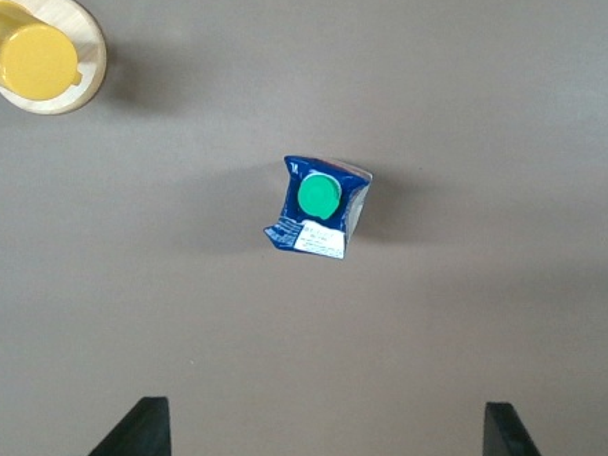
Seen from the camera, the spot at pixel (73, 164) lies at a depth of 64 cm.
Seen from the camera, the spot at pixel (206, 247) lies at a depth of 64 cm.
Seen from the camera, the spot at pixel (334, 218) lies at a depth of 41 cm.
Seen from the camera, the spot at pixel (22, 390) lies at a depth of 69 cm.
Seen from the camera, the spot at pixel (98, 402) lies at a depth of 68 cm.
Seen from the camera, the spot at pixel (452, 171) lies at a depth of 59 cm.
